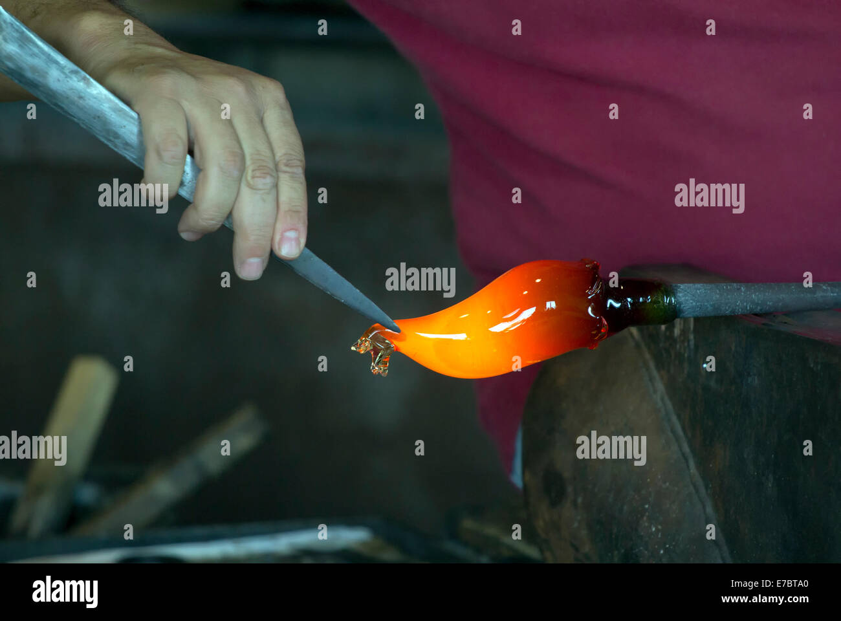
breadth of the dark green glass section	26 mm
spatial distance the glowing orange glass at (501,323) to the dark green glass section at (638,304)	78 mm
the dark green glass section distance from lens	648 mm
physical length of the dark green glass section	39 mm
